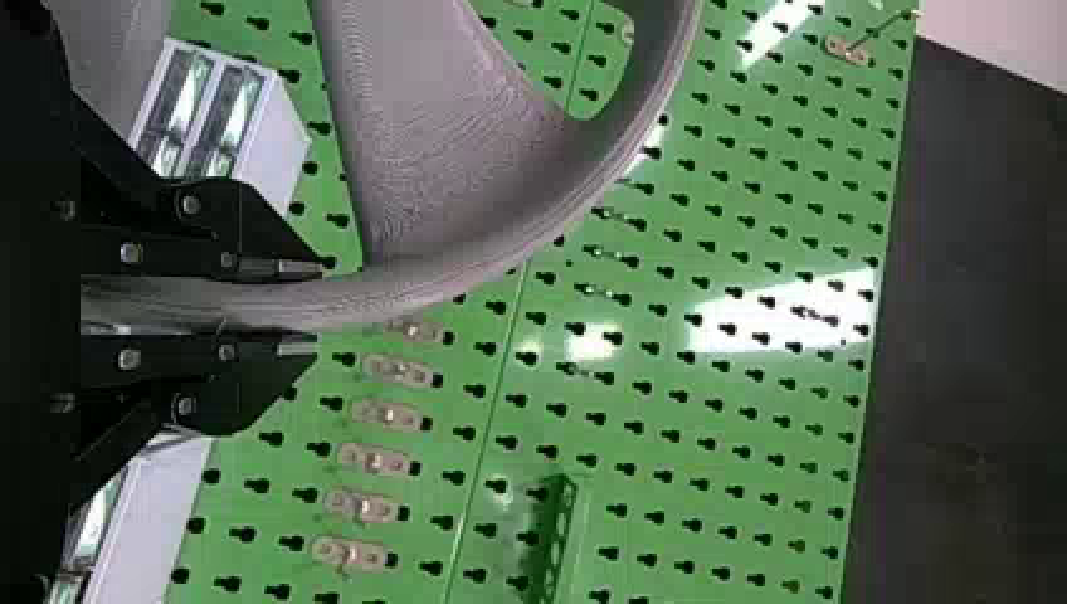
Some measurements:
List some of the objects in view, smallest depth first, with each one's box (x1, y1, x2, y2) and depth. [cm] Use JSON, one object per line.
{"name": "green pegboard panel", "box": [171, 0, 362, 274], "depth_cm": 62.4}
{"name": "green pegboard panel", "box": [169, 0, 913, 604], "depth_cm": 67.0}
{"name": "metal pegboard hook", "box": [825, 10, 921, 68], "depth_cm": 78.5}

